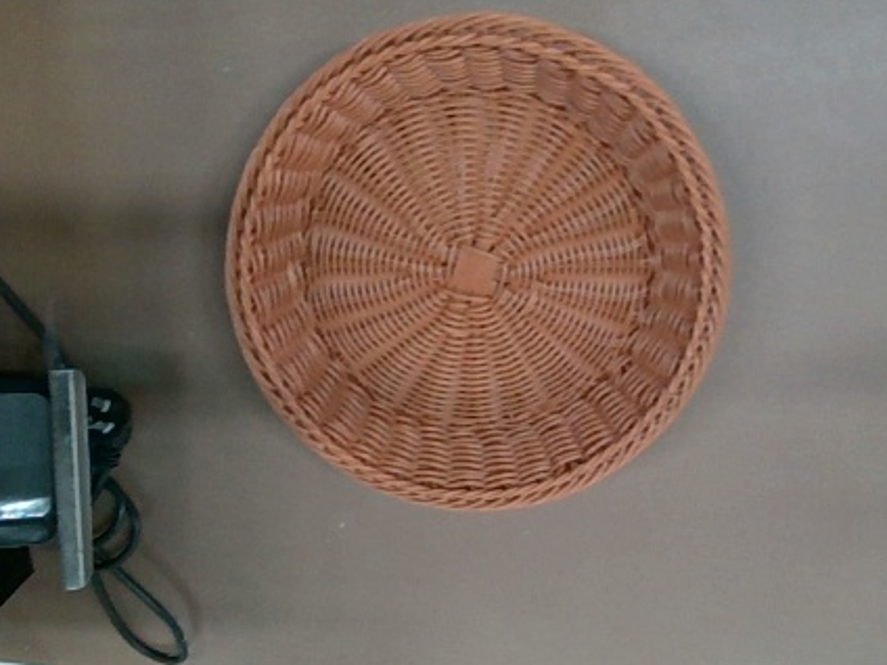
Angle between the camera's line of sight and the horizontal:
74 deg
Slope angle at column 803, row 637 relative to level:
0 deg
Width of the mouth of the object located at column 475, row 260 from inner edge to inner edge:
10.8 inches
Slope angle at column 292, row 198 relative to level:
54 deg
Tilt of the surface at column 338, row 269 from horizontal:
3 deg
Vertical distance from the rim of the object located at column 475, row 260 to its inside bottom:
1.8 inches
